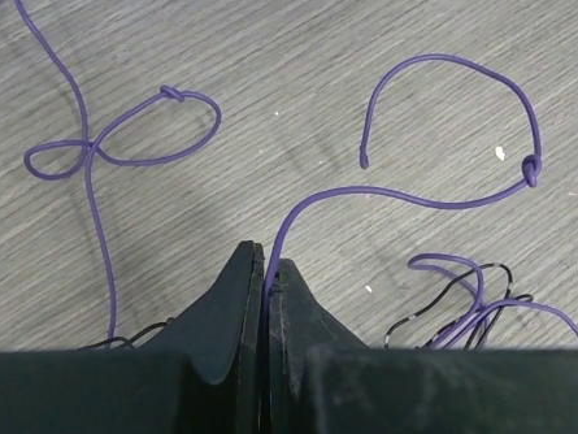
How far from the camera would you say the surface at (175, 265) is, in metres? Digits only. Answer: 0.212
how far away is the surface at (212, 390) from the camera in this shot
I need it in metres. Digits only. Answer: 0.044
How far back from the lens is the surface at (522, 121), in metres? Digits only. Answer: 0.239
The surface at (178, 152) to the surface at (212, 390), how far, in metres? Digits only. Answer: 0.177
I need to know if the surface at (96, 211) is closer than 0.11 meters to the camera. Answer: No.
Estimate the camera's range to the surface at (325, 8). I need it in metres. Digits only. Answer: 0.225
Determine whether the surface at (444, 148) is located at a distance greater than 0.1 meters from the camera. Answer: Yes.
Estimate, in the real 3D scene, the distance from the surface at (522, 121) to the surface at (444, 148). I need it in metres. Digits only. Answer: 0.038
